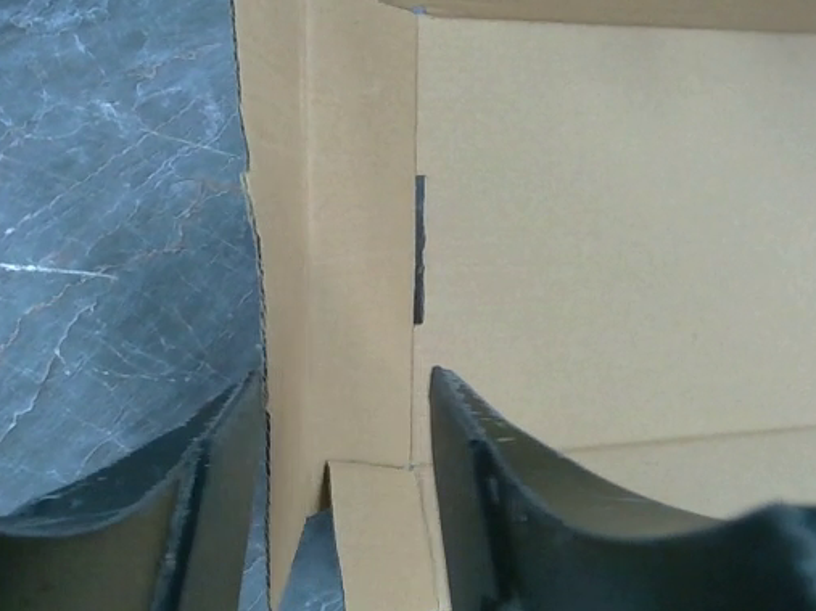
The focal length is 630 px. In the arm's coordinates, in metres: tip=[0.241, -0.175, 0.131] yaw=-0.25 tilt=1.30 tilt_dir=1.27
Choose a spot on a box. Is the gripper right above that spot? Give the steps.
Box: at (552, 148)
Going straight down, the gripper lands at: (306, 463)
Error right in the picture: about 0.093 m
Error up in the picture: about 0.121 m
Picture right, in the arm's axes = (cos(yaw), sin(yaw)) = (cos(-0.25), sin(-0.25)) = (0.969, -0.247)
Picture up, in the arm's axes = (-sin(yaw), cos(yaw)) = (0.247, 0.969)
Move = error right * picture right + error up * picture up = 0.093 * (0.969, -0.247) + 0.121 * (0.247, 0.969) = (0.120, 0.094) m
New position = tip + move = (0.241, -0.175) + (0.120, 0.094) = (0.361, -0.081) m
Distance to move = sqrt(0.120^2 + 0.094^2) = 0.152 m
Lined up (within 0.02 m)? 0.152 >= 0.02, so no
